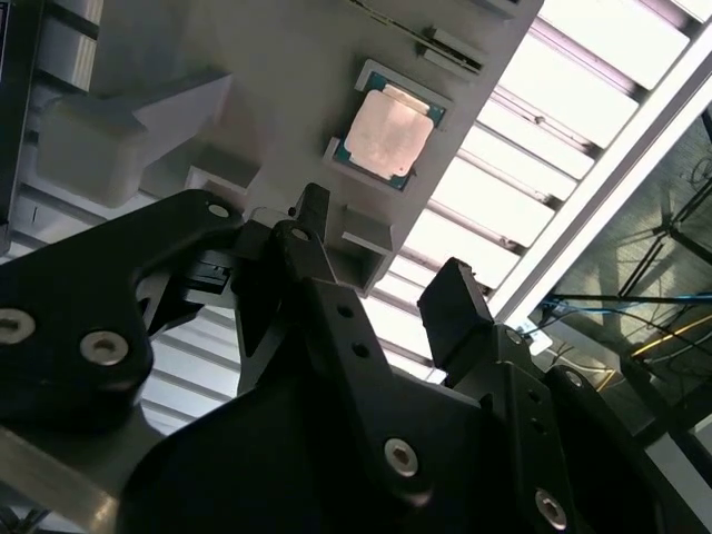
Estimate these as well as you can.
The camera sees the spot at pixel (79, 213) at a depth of 0.305 metres.
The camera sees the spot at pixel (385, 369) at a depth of 0.078 metres.
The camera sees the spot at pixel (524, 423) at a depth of 0.081 metres.
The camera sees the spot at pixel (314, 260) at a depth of 0.104 metres.
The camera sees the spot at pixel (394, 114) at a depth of 0.251 metres.
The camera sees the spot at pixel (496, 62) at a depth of 0.250 metres.
